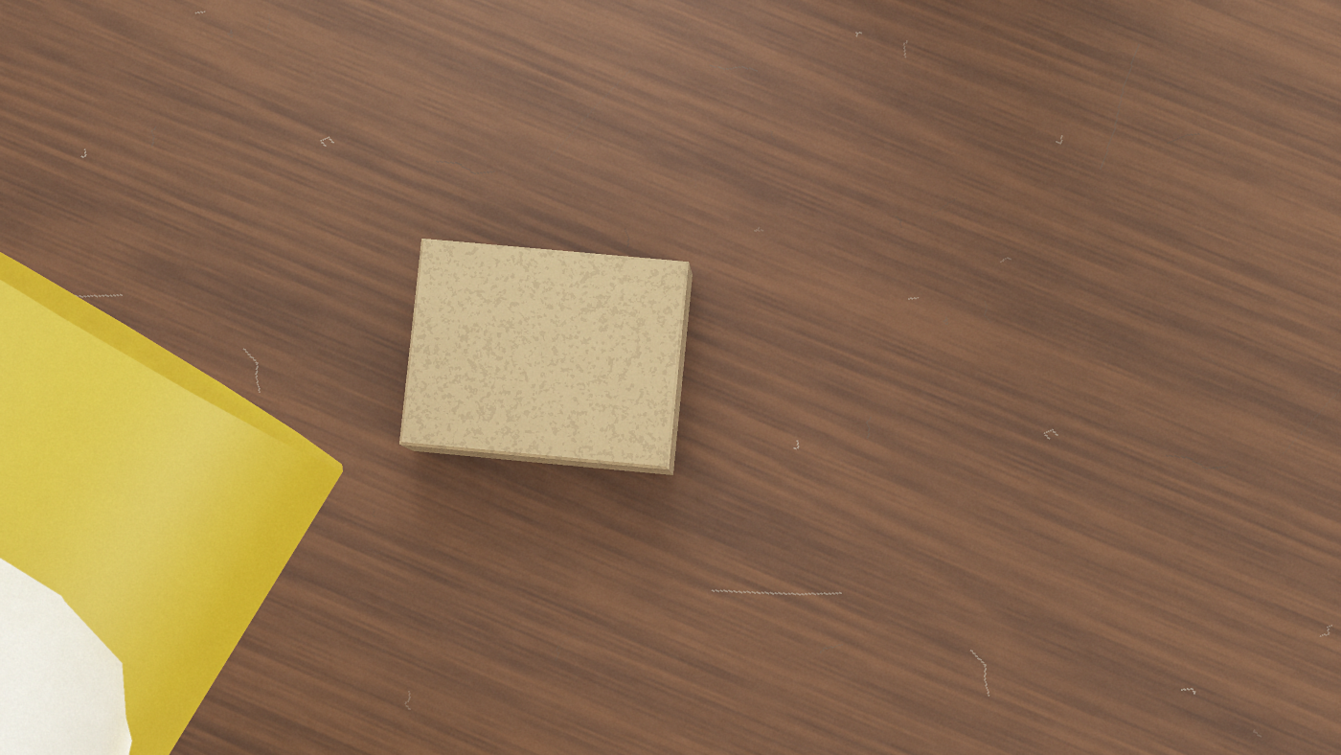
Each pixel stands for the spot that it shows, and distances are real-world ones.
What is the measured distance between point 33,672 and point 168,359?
96mm

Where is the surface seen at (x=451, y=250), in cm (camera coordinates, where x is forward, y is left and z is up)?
(65.1, 6.2, 3.6)

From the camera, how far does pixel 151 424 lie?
0.377 m

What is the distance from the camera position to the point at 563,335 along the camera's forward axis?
0.646m

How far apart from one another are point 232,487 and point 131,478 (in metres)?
0.019

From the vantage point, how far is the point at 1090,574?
25.90 inches

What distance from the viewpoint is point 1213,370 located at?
0.662m

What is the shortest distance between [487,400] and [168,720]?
0.810 feet

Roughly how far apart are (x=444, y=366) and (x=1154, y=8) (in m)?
0.233

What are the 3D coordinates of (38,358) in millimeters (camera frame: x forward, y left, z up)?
(370, 102, 3)

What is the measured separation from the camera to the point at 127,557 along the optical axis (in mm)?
382

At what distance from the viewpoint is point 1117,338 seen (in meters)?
0.664

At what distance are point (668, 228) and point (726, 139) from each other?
0.032m

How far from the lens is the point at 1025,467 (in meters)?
0.662

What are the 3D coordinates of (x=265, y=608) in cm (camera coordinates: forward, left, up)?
(66.9, 11.8, -6.8)

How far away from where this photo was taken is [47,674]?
361mm

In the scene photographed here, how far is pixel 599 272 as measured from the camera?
25.50 inches

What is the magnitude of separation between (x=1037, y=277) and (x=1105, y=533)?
0.077 m
